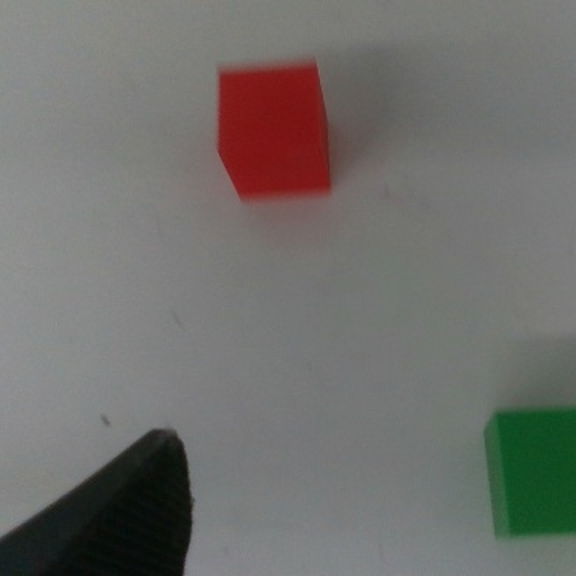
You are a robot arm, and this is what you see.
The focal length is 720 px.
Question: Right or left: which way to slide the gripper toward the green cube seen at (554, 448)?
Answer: Right

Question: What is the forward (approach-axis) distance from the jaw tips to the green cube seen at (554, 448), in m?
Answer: 0.141m

